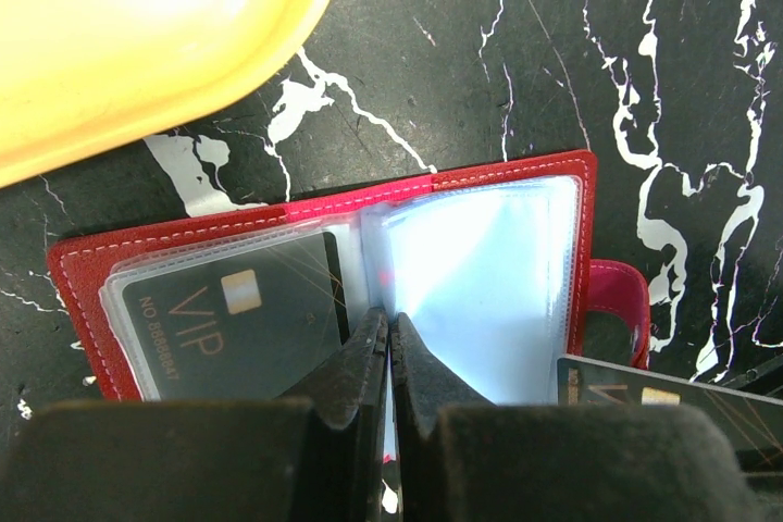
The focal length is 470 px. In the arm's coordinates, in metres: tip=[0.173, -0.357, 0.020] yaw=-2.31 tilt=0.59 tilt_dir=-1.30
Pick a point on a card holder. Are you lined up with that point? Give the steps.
Card holder: at (85, 258)
Going straight down, the gripper lands at: (382, 314)
Error right in the picture: about -0.079 m
Error up in the picture: about 0.031 m
Picture right, in the arm's axes = (cos(yaw), sin(yaw)) = (cos(-2.31), sin(-2.31)) = (-0.674, -0.739)
Picture up, in the arm's axes = (-sin(yaw), cos(yaw)) = (0.739, -0.674)
Move = error right * picture right + error up * picture up = -0.079 * (-0.674, -0.739) + 0.031 * (0.739, -0.674) = (0.076, 0.037) m
Target = tip + move = (0.173, -0.357) + (0.076, 0.037) = (0.249, -0.320) m
Distance to move = sqrt(0.076^2 + 0.037^2) = 0.085 m
Lined up (within 0.02 m)? 0.085 >= 0.02, so no
